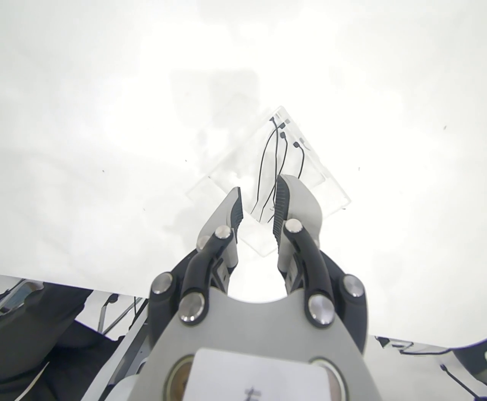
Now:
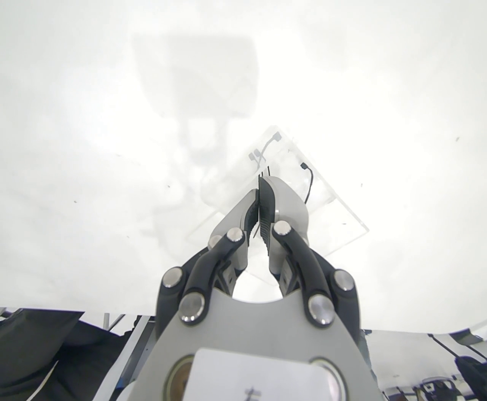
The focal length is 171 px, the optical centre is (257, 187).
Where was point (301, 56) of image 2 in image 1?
[303, 47]
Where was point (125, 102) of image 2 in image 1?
[154, 82]
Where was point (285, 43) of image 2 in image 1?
[289, 36]
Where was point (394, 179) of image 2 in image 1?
[388, 165]
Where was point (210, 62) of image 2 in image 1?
[227, 50]
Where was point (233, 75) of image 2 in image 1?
[245, 62]
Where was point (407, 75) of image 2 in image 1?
[394, 66]
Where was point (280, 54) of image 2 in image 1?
[285, 45]
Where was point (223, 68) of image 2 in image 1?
[238, 56]
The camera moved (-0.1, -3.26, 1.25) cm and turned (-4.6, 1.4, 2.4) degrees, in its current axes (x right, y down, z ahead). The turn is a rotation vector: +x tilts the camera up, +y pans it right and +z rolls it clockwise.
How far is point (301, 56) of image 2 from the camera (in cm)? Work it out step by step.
Same point in image 1: (303, 47)
Lens distortion: small
Without the rotation = (303, 47) rotated by (4.6, -1.4, -2.4) degrees = (295, 21)
Disparity in y = 21 - 56 = -35 px
Pixels from centre = 21 - 187 = -166 px
Depth = (focal length * move down - pixels from centre * move ahead) / disparity = (171 * (-3.26) - (-166) * 1.25) / (-35) = (-557.46 - (-207.5)) / (-35) = -349.96 / (-35) = 10.0 cm
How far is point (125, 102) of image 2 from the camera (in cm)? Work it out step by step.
Same point in image 1: (154, 82)
Lens distortion: small
Without the rotation = (154, 82) rotated by (4.6, -1.4, -2.4) degrees = (137, 65)
Disparity in y = 65 - 102 = -37 px
Pixels from centre = 65 - 187 = -122 px
Depth = (focal length * move down - pixels from centre * move ahead) / disparity = (171 * (-3.26) - (-122) * 1.25) / (-37) = (-557.46 - (-152.5)) / (-37) = -404.96 / (-37) = 10.9 cm
